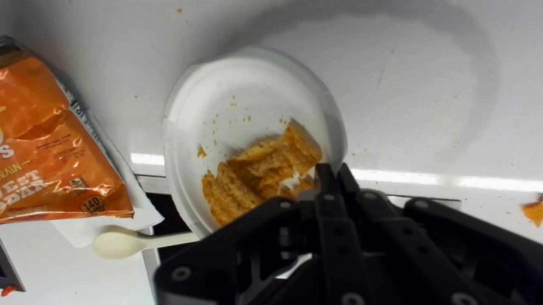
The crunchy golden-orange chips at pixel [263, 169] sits 0.186 m from the camera.
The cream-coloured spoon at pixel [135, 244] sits 0.317 m from the camera.
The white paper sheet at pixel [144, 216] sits 0.303 m from the camera.
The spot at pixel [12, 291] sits 0.399 m from the camera.
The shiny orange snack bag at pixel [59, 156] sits 0.244 m from the camera.
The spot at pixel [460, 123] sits 0.217 m from the camera.
